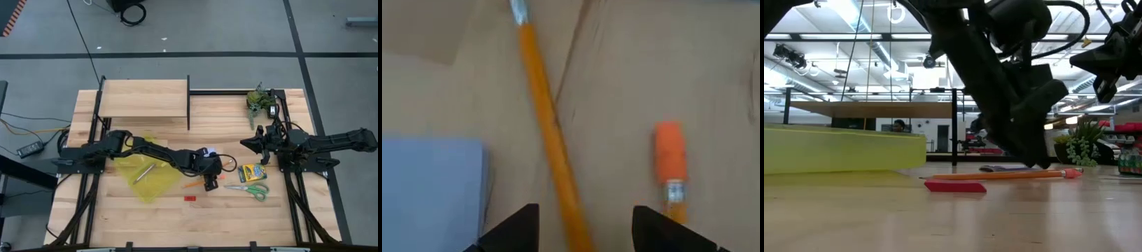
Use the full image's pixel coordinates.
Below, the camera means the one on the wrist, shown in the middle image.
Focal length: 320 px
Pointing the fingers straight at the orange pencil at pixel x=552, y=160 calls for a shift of 14 mm left and 16 mm up.
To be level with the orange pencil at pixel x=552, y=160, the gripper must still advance 20 mm.
